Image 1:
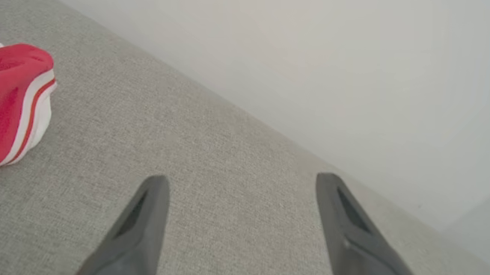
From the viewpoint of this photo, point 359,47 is 22 in away.
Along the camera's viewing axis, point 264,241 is 10 in out.
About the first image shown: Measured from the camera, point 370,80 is 24 in away.
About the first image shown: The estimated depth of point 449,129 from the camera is 27 in.
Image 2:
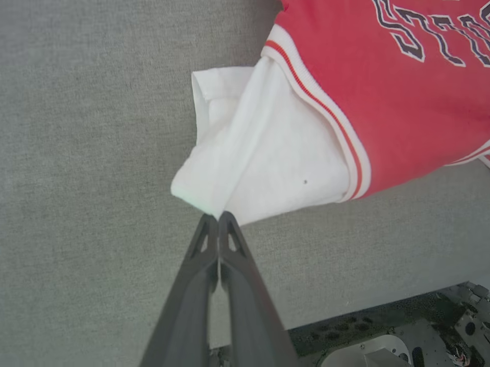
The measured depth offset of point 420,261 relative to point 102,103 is 2 in.
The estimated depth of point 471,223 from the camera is 8 in.
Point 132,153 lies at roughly 6 in from the camera.
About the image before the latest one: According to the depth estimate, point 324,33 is 22 in from the camera.
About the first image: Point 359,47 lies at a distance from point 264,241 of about 16 in.
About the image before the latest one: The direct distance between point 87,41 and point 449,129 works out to 25 in.
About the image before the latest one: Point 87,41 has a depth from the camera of 13 in.
